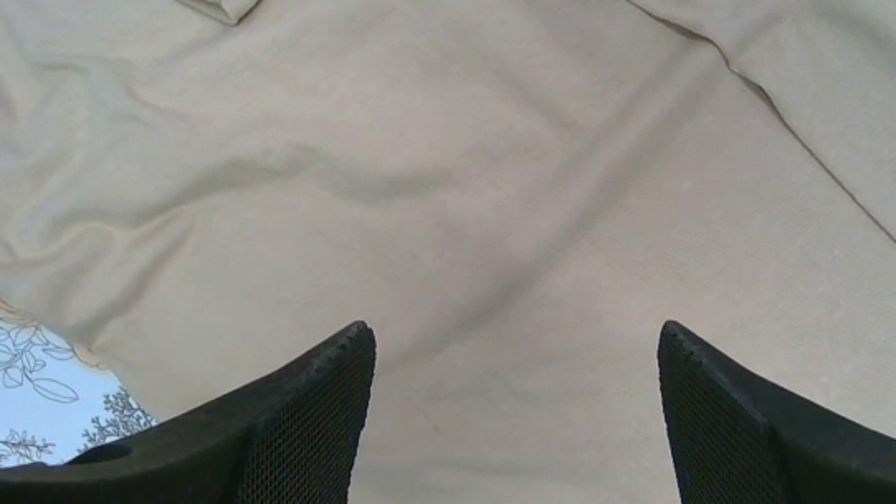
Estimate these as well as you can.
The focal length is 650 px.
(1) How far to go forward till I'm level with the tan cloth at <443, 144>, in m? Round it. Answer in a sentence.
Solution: The tan cloth at <443, 144> lies ahead of the gripper tips, along the gripper axis, by 0.12 meters.
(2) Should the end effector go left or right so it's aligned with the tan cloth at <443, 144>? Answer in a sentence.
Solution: To bring the tool in line with the tan cloth at <443, 144>, nudge it left.
